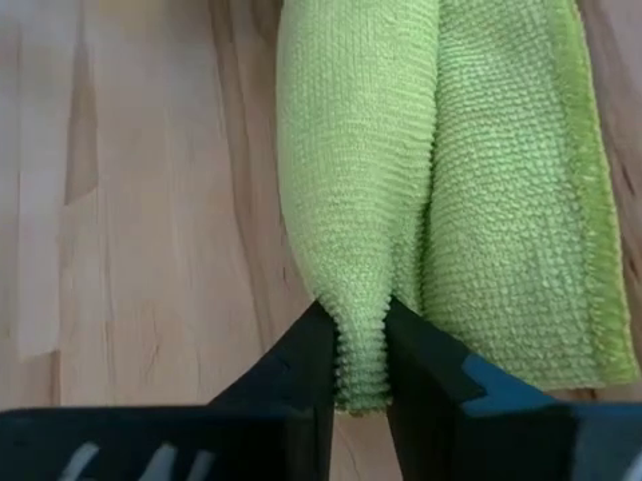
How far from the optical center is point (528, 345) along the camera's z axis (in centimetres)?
8.9

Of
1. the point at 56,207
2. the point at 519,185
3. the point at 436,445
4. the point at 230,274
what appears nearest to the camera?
the point at 436,445

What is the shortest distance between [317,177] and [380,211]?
0.017m

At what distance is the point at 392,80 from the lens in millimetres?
107

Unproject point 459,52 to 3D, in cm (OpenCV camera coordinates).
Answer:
(3.4, -4.6, 10.7)

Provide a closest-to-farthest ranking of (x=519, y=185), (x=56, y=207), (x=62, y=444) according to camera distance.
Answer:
(x=62, y=444) < (x=519, y=185) < (x=56, y=207)

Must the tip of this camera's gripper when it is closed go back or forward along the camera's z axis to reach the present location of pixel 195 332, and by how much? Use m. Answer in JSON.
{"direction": "forward", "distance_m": 0.026}

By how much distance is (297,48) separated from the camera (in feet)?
0.379

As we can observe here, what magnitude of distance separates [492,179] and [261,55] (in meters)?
0.079

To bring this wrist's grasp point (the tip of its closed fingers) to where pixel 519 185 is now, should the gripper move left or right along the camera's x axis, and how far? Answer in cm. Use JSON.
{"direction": "right", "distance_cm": 3.3}

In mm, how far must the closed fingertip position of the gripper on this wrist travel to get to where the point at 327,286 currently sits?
15

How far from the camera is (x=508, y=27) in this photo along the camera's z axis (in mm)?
101

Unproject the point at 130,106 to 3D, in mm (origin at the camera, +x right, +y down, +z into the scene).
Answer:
(-73, -51, 164)

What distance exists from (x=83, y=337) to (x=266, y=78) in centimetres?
11.8

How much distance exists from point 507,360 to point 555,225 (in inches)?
1.17

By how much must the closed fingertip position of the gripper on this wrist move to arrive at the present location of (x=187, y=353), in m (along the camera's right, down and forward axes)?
(-0.051, 0.017, 0.027)

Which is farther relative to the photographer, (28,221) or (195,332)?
(28,221)

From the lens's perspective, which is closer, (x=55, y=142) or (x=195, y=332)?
(x=195, y=332)

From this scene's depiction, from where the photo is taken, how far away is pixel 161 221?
14.9 centimetres

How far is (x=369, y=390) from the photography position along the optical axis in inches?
3.62

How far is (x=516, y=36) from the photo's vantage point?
3.94 inches

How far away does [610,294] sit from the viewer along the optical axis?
0.083 m

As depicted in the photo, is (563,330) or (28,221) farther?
(28,221)

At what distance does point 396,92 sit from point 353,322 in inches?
2.22

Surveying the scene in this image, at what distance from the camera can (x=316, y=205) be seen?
0.105 metres

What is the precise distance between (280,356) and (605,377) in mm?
62

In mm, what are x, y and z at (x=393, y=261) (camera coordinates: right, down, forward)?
(17, 5, 103)
